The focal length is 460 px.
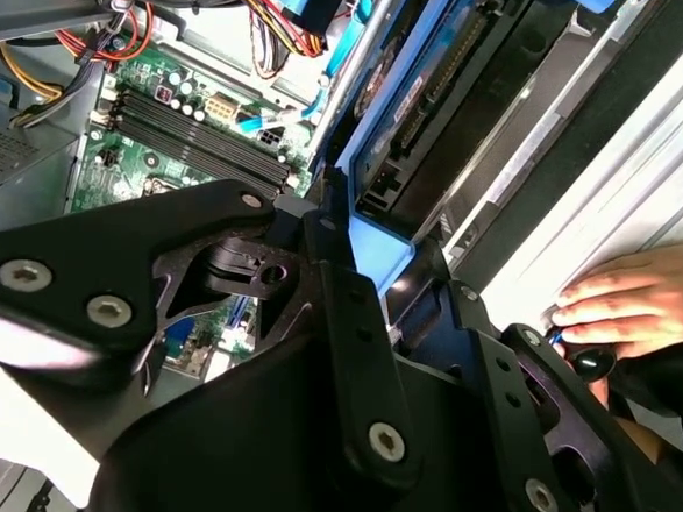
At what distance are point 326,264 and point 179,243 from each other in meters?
0.029

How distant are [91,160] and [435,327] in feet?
1.110

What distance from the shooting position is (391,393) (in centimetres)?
7.4

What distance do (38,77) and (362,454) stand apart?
38.6 centimetres

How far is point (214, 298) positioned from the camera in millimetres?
107

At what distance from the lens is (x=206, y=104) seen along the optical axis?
325 mm

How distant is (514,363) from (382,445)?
4.6 cm

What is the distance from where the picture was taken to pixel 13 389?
6.1 centimetres

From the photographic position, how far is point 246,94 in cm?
33.0

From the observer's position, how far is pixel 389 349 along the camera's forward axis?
83 millimetres

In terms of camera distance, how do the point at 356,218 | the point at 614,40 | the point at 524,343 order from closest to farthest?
1. the point at 524,343
2. the point at 356,218
3. the point at 614,40

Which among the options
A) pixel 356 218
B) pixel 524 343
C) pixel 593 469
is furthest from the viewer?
pixel 356 218

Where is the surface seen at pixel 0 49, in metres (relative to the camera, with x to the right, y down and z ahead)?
(-0.203, -0.123, 0.270)

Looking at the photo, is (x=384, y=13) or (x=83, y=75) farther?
(x=83, y=75)

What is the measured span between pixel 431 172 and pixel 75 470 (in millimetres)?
114

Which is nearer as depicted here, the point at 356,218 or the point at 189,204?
the point at 189,204

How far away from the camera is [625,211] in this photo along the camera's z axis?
1.270 ft

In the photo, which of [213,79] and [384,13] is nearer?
[384,13]

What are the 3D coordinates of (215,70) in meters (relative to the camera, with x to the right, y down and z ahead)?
(-0.089, -0.132, 0.323)

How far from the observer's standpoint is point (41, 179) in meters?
0.328

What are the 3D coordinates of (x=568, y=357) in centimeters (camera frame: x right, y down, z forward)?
(20.4, 9.2, 41.3)

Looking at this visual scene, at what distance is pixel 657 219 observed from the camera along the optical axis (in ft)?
1.279

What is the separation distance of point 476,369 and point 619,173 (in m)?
0.352
